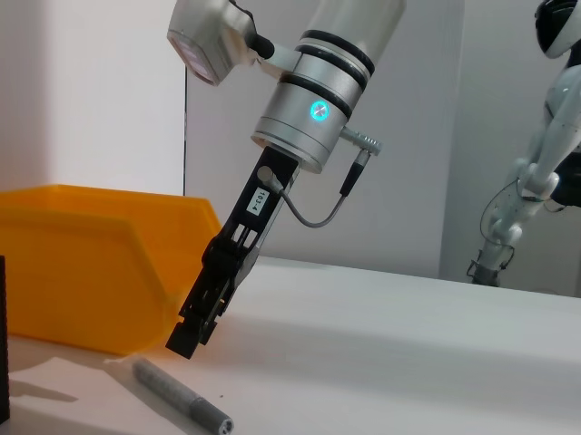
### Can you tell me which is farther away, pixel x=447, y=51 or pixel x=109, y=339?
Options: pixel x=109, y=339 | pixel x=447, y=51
pixel x=447, y=51

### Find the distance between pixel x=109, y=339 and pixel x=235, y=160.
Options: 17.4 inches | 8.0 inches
17.4 inches

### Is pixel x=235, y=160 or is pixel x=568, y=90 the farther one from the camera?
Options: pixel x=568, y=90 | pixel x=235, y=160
pixel x=568, y=90

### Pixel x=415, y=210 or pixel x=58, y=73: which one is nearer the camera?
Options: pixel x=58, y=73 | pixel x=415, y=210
pixel x=58, y=73

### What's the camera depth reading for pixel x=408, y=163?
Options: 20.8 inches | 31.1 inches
31.1 inches

